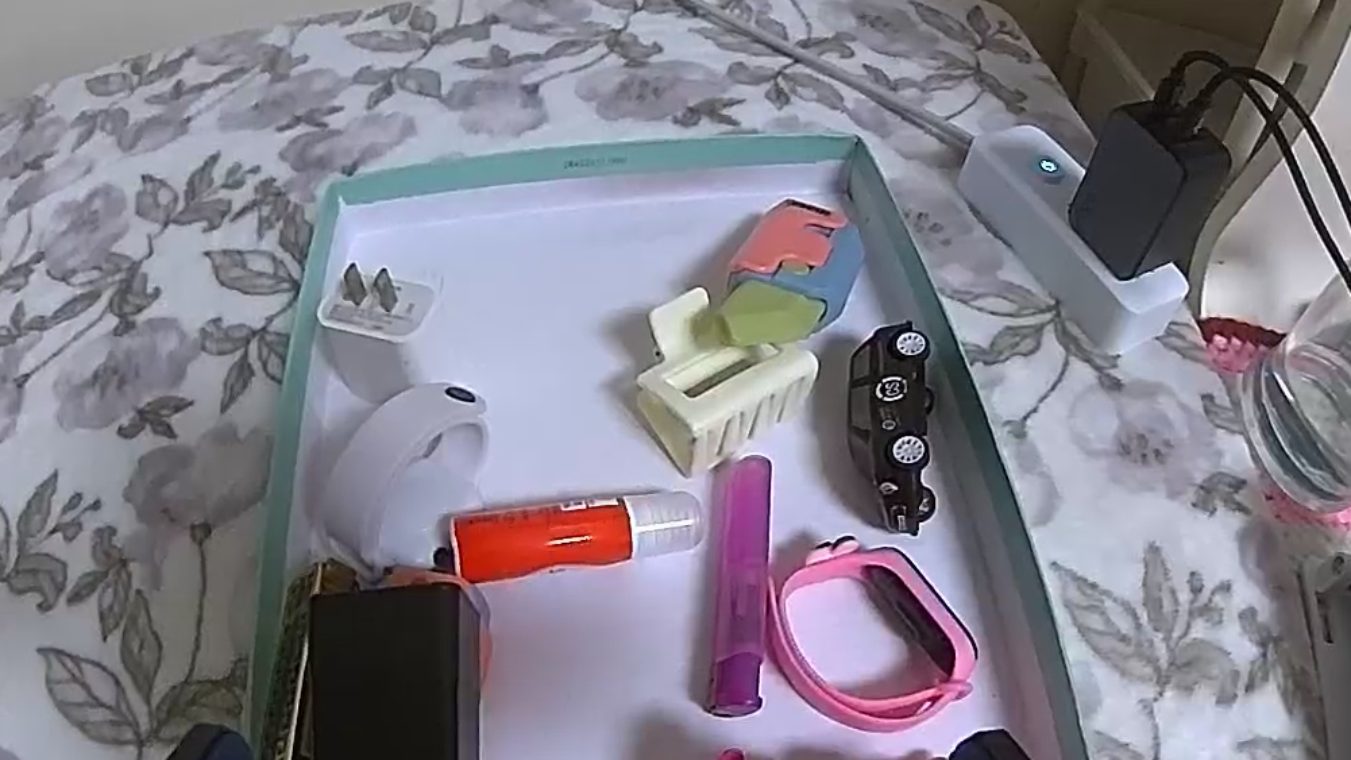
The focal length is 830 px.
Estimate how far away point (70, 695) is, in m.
0.250
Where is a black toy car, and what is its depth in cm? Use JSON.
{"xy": [891, 406], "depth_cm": 25.4}
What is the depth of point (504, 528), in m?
0.244
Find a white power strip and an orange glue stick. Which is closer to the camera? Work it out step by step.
White power strip: pixel (1076, 226), depth: about 29.6 cm
Orange glue stick: pixel (564, 536), depth: about 24.5 cm
Depths: 24.5 < 29.6
Closer to the camera: orange glue stick
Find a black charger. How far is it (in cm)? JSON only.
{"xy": [394, 693], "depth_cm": 19.4}
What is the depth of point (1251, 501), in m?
0.262
